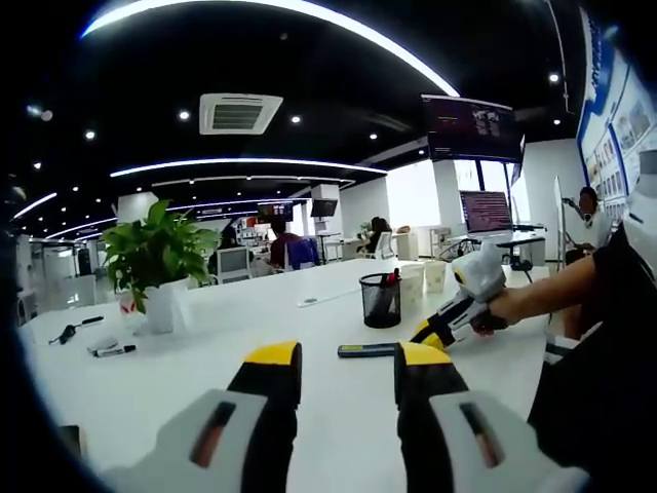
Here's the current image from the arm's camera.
### Suppose one were moved onto the camera's line of sight to the other, both keeping their distances. Which of the potted plant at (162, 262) or the square air vent would do the blocking?
the potted plant

### Starting from the centre of the picture, which direction leads toward the potted plant, right or left?
left

### Suppose another picture is butted against this photo's right edge. Is the square air vent nearer that shared border than the opposite edge?
no

### Starting at the camera, which would the arm touch after the longer straight move, the square air vent or the potted plant?
the square air vent

### Of right or left, which half of the picture contains the potted plant?
left

